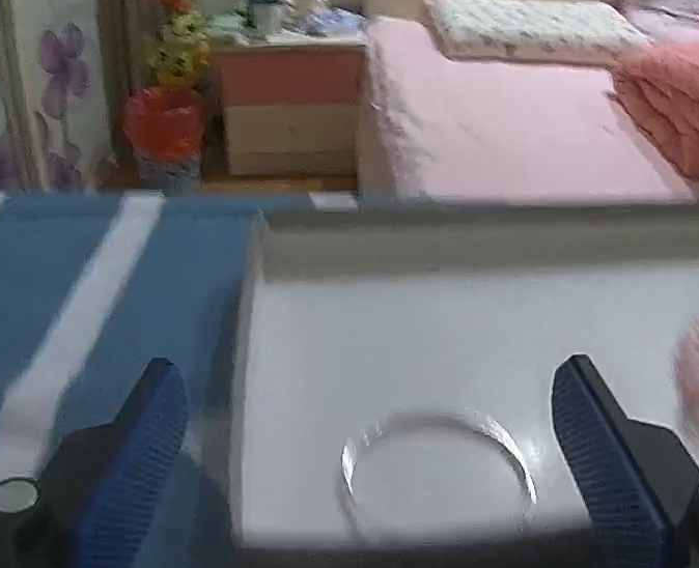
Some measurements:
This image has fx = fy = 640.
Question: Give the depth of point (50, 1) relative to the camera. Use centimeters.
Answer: About 148.4 cm.

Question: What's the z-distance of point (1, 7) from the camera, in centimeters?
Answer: About 124.8 cm.

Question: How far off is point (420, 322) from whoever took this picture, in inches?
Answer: About 12.6 in.

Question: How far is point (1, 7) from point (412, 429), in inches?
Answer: About 58.3 in.

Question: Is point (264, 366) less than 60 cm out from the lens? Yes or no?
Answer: Yes.

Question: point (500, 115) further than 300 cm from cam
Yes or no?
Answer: No.

